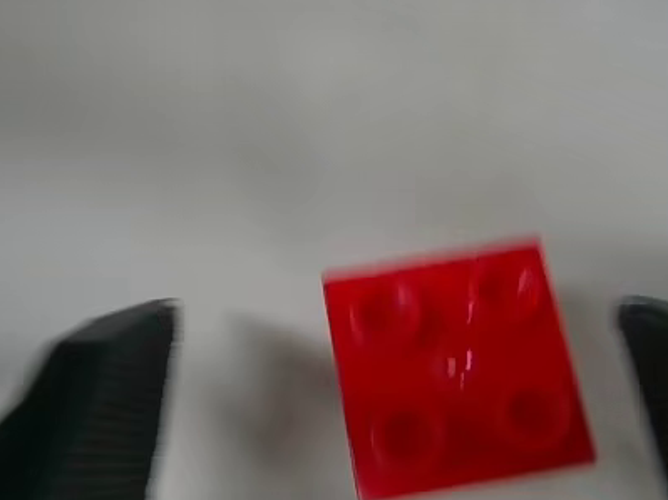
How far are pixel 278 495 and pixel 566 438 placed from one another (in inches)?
1.75

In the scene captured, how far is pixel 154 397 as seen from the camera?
0.088 meters

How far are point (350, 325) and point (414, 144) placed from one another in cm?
5.2

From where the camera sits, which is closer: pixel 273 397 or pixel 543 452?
pixel 543 452

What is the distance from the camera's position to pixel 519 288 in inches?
3.67

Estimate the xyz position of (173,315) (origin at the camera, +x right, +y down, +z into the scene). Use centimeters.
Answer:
(-2.3, 0.9, 9.6)

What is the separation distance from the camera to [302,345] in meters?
0.115

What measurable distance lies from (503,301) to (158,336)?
48 mm

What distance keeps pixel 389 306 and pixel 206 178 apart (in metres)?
0.055

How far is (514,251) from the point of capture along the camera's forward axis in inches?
3.76

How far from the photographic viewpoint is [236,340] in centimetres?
11.6

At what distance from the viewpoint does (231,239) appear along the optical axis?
0.412 feet

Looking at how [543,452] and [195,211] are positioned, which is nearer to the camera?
[543,452]

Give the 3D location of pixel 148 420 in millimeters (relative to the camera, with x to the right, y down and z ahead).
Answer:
(-24, 22, 86)

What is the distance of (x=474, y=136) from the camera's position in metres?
0.132

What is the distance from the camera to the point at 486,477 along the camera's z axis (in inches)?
3.30

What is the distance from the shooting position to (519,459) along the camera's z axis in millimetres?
85

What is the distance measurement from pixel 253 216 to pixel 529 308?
5.7 cm

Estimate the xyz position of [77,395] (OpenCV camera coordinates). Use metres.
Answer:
(-0.026, 0.015, 0.068)
